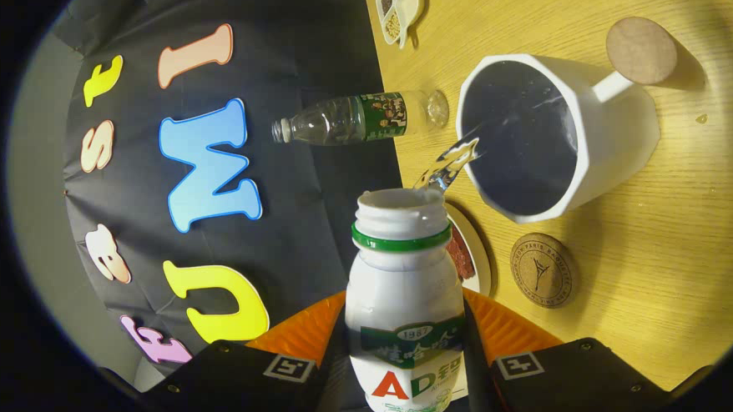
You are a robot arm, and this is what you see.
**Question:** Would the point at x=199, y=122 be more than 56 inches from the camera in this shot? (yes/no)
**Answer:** no

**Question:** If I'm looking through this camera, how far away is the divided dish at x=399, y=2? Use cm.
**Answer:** 31.3 centimeters, roughly.

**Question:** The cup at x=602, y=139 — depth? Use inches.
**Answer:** 2.3 inches.

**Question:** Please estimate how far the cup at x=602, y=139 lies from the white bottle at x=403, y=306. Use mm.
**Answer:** It comes to 97 millimeters.

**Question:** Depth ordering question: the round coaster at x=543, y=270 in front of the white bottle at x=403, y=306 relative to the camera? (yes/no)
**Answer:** no

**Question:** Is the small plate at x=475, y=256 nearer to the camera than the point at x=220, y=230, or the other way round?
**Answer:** Should be the small plate at x=475, y=256.

